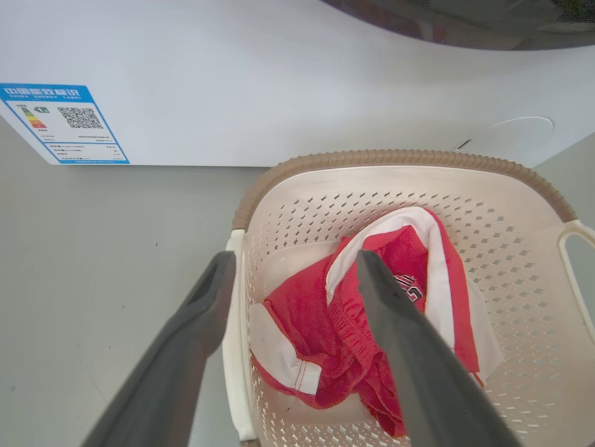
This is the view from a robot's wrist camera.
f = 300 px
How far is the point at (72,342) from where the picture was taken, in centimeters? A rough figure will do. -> 28 cm.
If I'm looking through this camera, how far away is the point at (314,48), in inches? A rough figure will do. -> 9 in.
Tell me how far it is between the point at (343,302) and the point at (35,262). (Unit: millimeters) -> 303 mm.
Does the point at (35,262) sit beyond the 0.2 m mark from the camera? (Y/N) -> Y.
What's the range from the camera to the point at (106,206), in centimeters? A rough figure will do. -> 33 cm.
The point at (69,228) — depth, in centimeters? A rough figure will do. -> 32 cm.
